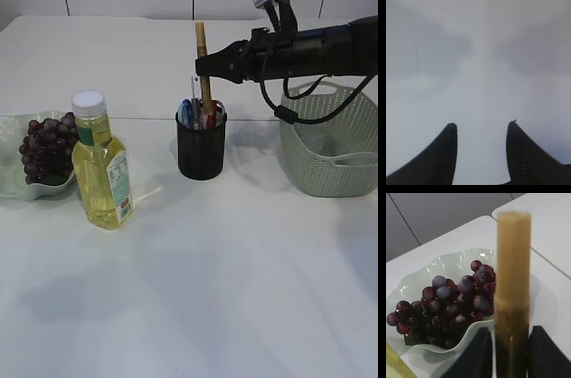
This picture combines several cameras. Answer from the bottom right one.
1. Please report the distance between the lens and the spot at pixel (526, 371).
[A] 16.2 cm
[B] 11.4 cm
B
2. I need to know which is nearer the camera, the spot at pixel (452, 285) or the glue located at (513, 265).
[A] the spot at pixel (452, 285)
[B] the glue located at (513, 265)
B
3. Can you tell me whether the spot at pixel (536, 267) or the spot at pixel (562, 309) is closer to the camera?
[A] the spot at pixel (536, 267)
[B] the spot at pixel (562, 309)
B
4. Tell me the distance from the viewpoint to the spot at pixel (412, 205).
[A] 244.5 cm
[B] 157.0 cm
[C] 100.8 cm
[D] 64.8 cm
C
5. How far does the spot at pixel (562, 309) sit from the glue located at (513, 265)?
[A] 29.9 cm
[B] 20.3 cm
A
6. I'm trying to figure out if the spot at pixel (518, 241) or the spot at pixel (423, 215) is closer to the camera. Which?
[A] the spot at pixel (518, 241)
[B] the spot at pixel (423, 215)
A
